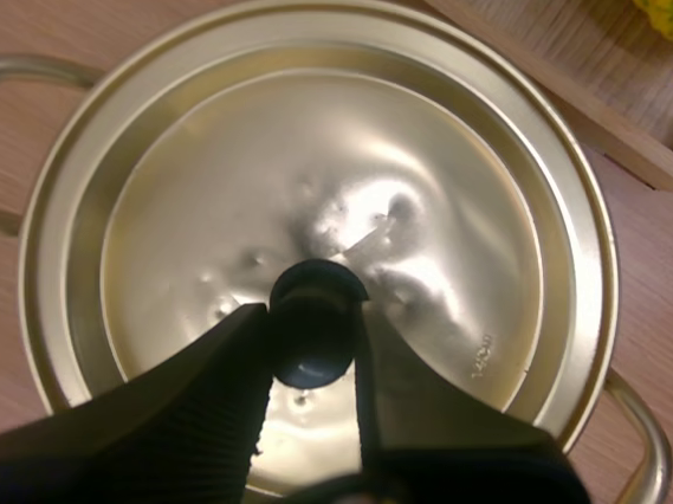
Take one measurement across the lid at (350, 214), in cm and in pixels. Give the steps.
True size ≈ 16.3 cm
Opposite edges: (35, 191), (611, 233)
Size in the image = √((611 − 35)² + (233 − 191)²) = 578 px
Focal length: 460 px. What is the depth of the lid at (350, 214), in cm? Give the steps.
Depth = focal length × true size ÷ size in the image = 460 × 16.3 ÷ 578 = 13.0 cm
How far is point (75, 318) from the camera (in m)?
0.135
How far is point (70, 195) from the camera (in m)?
0.128
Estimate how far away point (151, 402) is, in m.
0.072
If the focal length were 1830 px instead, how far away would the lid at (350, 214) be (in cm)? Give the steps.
Depth = focal length × true size ÷ size in the image = 1830 × 16.3 ÷ 578 = 51.6 cm
